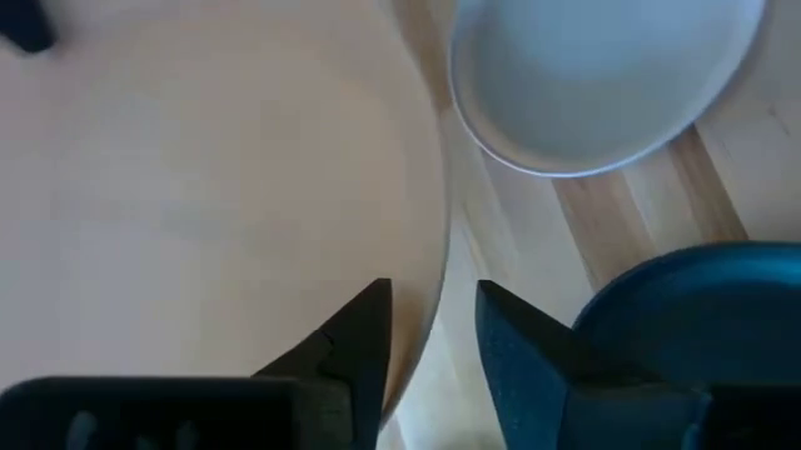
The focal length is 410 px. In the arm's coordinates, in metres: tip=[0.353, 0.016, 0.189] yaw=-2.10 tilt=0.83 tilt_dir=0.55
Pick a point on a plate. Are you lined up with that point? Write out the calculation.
Plate: at (223, 180)
Spot straight below the gripper: (440, 299)
Offset right in the image ≈ -0.075 m
Offset up in the image ≈ 0.036 m
Image right, in the arm's axes = (cos(yaw), sin(yaw)) = (cos(-2.10), sin(-2.10)) = (-0.505, -0.863)
Image up, in the arm's axes = (-sin(yaw), cos(yaw)) = (0.863, -0.505)
Move = offset right · image right + offset up · image up = -0.075 · (-0.505, -0.863) + 0.036 · (0.863, -0.505) = (0.069, 0.047) m
Goal = tip + move = (0.353, 0.016) + (0.069, 0.047) = (0.422, 0.063) m
Distance to move = √(0.069² + 0.047²) = 0.083 m
Lined up (within 0.02 m)? 0.083 ≥ 0.02, so no
